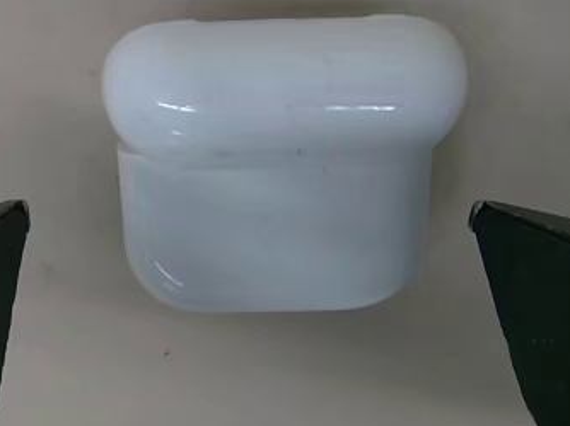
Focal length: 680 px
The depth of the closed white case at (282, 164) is 9.5 centimeters.
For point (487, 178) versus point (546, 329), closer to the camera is point (546, 329).
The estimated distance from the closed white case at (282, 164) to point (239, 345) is 3.7 centimeters.
